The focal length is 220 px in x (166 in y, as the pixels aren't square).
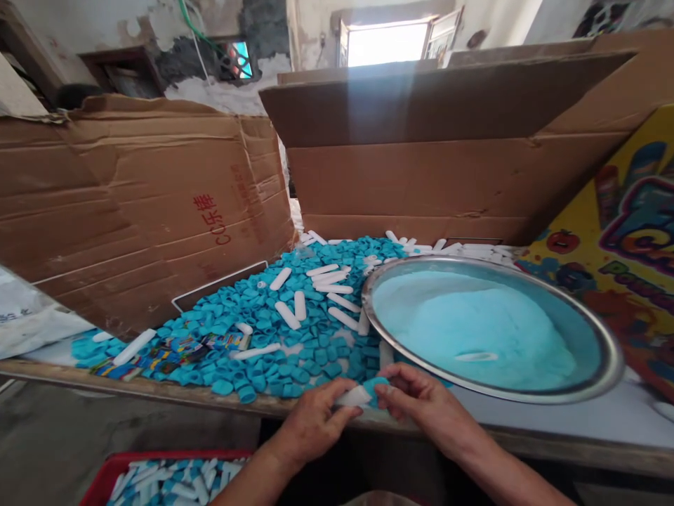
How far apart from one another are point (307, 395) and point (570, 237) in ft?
2.182

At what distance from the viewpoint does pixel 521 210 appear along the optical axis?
2.118 ft

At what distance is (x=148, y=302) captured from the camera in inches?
15.44

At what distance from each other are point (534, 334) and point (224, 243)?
24.54 inches

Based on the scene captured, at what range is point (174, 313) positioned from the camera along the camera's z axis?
44.5 centimetres

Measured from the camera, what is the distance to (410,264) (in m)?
0.580

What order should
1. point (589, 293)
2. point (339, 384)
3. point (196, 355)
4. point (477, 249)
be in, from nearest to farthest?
1. point (339, 384)
2. point (196, 355)
3. point (589, 293)
4. point (477, 249)

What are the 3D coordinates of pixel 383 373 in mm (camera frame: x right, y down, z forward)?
(59, 209, 296)

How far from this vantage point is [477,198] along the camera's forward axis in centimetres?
59.0

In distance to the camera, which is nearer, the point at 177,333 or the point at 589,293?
the point at 177,333

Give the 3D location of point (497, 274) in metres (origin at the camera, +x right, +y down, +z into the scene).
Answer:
(0.361, 0.066, 0.552)

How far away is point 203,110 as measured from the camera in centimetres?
32.6

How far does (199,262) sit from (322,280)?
10.96 inches

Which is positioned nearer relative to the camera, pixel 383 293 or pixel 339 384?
pixel 339 384

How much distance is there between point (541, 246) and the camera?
24.39 inches

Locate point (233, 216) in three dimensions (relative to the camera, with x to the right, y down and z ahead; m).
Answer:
(-0.214, -0.098, 0.433)

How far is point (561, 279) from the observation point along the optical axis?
56.7cm

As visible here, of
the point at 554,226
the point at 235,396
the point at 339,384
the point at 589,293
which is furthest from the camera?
the point at 554,226

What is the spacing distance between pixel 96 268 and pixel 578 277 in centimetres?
91.9

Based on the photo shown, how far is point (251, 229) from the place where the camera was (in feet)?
1.613

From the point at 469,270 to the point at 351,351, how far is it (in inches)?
14.93

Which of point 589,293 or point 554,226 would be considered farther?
point 554,226

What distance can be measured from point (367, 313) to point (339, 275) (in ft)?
0.553
